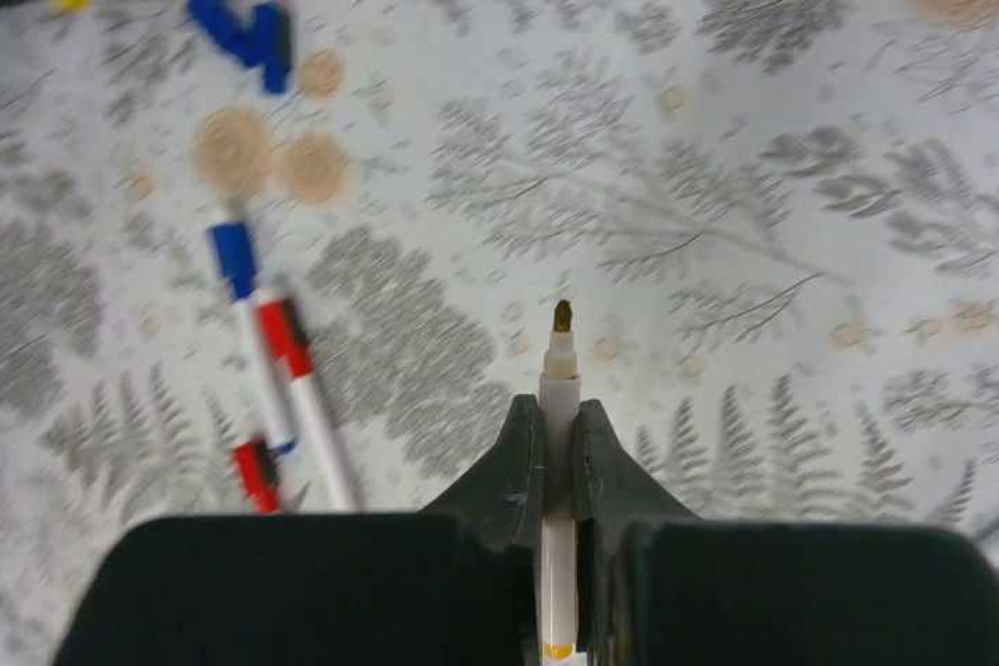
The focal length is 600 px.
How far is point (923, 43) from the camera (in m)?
0.20
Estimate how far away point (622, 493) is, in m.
0.09
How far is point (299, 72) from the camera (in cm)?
25.0
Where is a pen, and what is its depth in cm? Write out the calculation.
Position in the image: (228, 232)
Opposite edges: (221, 205), (289, 450)
Span in the image = √((289 − 221)² + (450 − 205)²) = 254 px
Actual span ≈ 11.4 cm
Distance = focal length × actual span ÷ span in the image = 600 × 11.4 ÷ 254 = 26.9 cm
